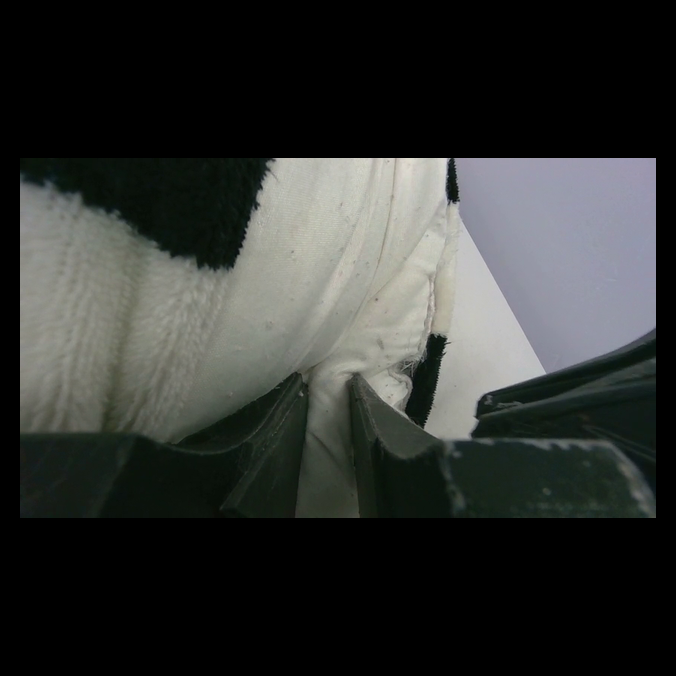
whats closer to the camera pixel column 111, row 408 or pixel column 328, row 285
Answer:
Pixel column 111, row 408.
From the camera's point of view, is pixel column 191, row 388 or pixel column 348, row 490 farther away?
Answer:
Pixel column 348, row 490.
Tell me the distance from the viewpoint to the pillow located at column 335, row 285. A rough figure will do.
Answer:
About 11 cm.
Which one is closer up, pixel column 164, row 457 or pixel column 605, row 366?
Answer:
Pixel column 164, row 457.
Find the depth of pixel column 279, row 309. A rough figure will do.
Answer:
About 10 cm.
